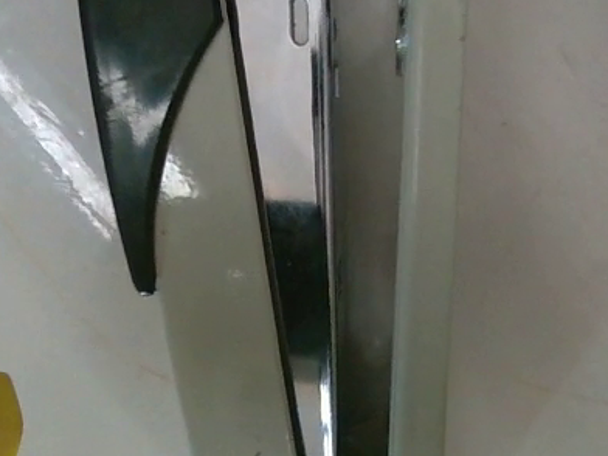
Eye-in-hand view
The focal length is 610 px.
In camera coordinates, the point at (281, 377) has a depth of 10.5 cm.
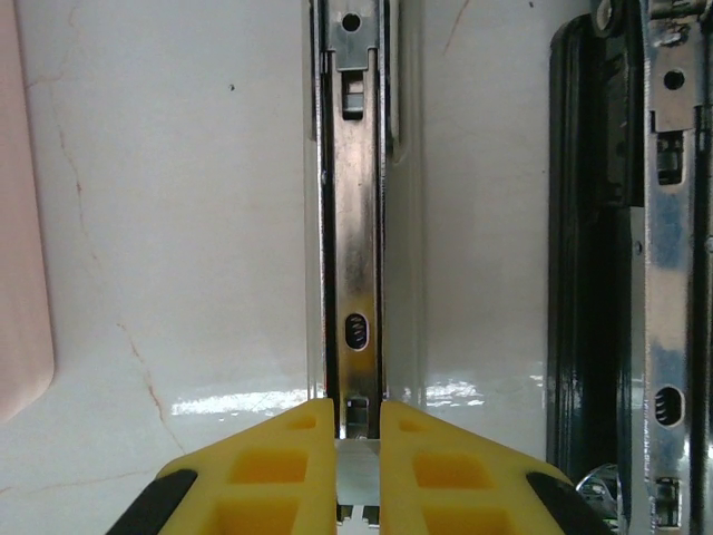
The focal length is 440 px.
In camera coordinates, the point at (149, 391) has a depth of 15.1 cm.
